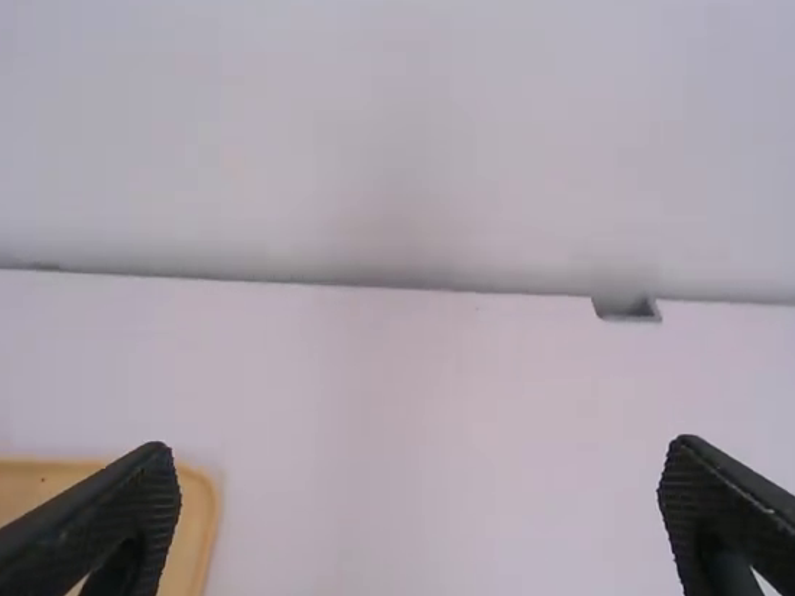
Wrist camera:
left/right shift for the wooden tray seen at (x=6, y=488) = 27.9 centimetres to the left.
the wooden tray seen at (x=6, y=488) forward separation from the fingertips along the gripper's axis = 20.3 centimetres.
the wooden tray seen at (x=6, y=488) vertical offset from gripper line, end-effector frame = 22.8 centimetres down.
